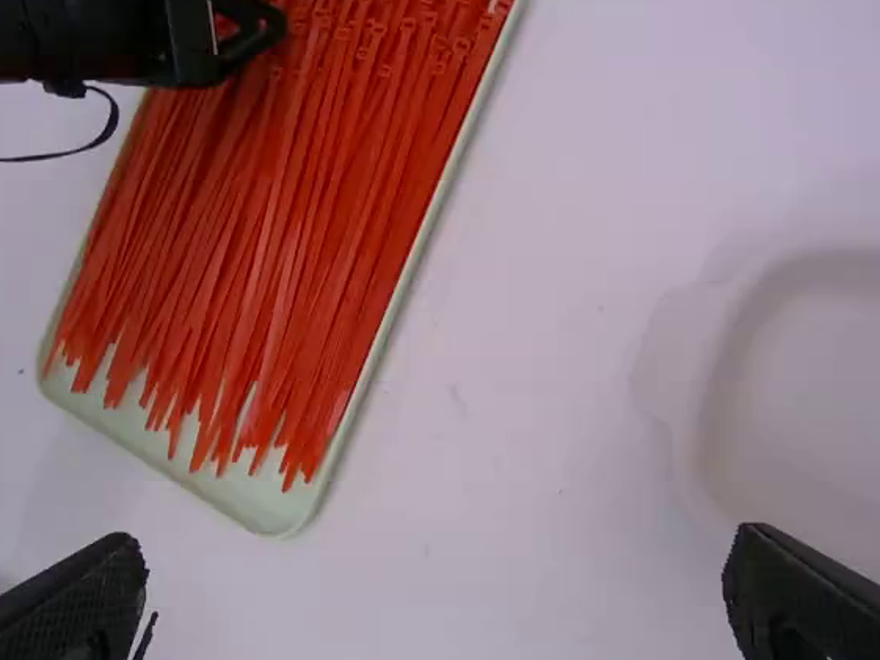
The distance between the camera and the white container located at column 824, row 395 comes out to 269 millimetres.
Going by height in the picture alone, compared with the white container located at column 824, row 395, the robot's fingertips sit lower.
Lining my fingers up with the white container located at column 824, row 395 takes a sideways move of 171 millimetres to the right.
